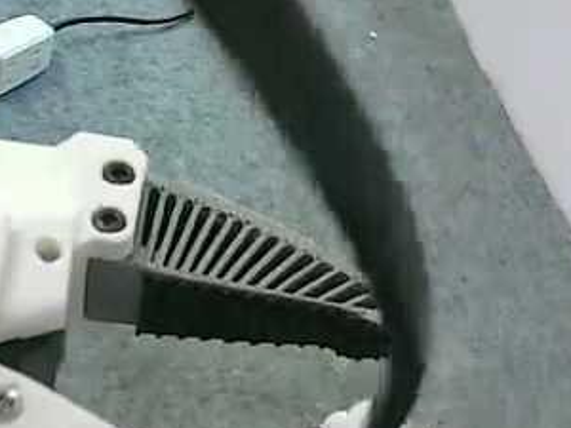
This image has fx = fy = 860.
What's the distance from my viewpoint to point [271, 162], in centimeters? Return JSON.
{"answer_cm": 55.2}
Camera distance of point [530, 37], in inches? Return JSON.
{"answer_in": 26.8}
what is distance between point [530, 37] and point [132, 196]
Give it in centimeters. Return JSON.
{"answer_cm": 58.3}
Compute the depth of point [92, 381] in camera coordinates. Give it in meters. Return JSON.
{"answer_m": 0.416}
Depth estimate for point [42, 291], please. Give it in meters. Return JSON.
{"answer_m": 0.142}
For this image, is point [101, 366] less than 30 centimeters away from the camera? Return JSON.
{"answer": false}
